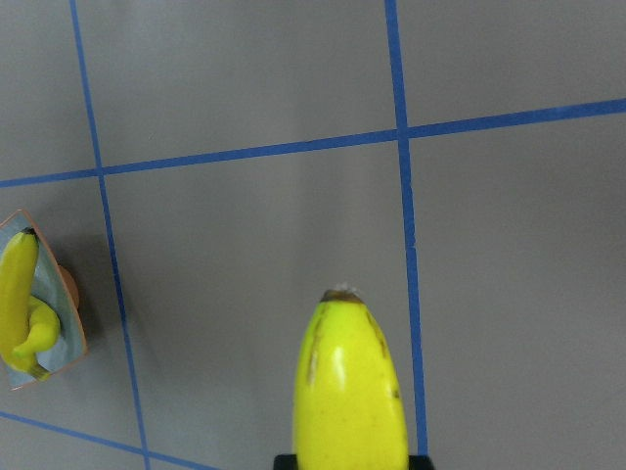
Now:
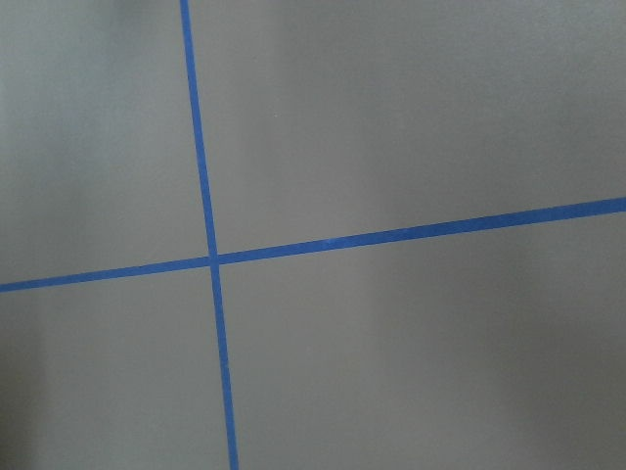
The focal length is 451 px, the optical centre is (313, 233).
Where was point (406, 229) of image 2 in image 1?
out of view
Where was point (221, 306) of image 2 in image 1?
[409, 185]
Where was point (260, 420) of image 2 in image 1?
[450, 302]
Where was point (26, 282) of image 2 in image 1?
[170, 160]
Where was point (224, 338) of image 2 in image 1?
[411, 218]
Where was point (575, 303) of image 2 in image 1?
out of view
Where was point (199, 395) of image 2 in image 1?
[376, 276]
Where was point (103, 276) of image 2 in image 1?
[262, 152]
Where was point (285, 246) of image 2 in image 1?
[498, 116]
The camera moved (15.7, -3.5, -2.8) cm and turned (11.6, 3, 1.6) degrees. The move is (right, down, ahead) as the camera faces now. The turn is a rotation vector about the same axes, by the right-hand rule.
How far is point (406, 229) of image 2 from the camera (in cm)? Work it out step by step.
Same point in image 1: out of view, so can't triangulate
Estimated depth ≈ 37.5 cm
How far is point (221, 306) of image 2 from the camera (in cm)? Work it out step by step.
Same point in image 1: (409, 185)
Lens distortion: small
Corrected for the turn = (409, 185) rotated by (-11.6, -3, -1.6) degrees = (384, 274)
Parallax in x = 384 − 221 = 163 px
Pixels from centre = 384 − 313 = 71 px
Depth = (focal length × move right − pixels from centre × move ahead) / parallax = (451 × 15.7 − 71 × (-2.8)) / 163 = (7080.7 − (-198.8)) / 163 = 7279.5 / 163 = 44.7 cm
